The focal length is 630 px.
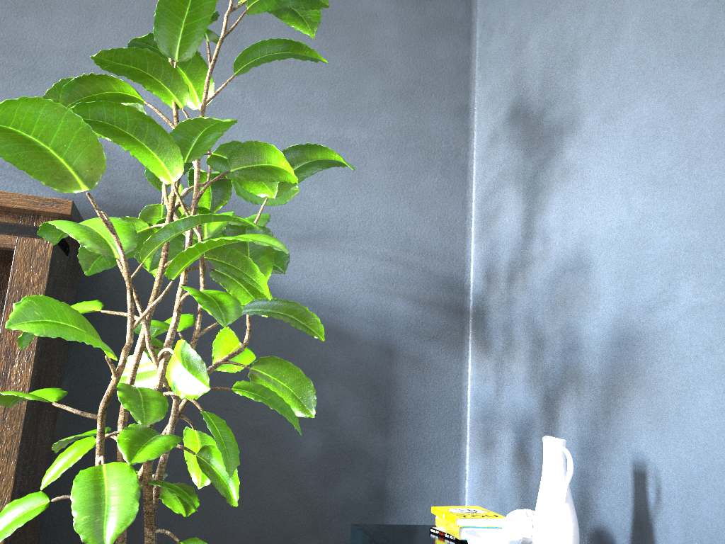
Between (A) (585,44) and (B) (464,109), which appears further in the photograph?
(B) (464,109)

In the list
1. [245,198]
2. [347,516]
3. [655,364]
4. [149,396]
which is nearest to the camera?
[149,396]

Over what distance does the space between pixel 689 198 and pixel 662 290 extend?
206 millimetres

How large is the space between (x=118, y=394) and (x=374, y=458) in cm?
123

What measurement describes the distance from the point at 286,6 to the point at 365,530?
4.59 ft

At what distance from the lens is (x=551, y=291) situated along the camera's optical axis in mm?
1839

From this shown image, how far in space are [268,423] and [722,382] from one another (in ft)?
4.48

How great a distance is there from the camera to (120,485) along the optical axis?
3.38 feet

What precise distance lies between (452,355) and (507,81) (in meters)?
1.01

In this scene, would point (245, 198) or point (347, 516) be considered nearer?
point (245, 198)

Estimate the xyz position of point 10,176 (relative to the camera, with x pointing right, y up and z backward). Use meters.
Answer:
(-1.13, 0.34, -2.02)

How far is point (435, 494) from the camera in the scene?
2194 mm

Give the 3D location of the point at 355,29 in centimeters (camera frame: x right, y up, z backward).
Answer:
(-3, 99, -245)

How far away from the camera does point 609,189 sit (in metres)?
1.62

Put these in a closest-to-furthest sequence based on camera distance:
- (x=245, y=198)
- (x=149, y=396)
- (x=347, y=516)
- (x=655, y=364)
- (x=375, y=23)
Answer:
(x=149, y=396) < (x=655, y=364) < (x=245, y=198) < (x=347, y=516) < (x=375, y=23)

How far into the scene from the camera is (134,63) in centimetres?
139

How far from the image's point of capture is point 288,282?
2.20 m

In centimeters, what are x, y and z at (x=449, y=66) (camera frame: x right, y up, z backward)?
(35, 87, -254)

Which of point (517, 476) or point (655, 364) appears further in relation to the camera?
point (517, 476)

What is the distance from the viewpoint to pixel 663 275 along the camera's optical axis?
1400mm

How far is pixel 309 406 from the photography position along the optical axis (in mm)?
1527

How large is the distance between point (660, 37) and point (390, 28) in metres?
1.24

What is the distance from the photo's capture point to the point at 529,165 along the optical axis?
205 centimetres
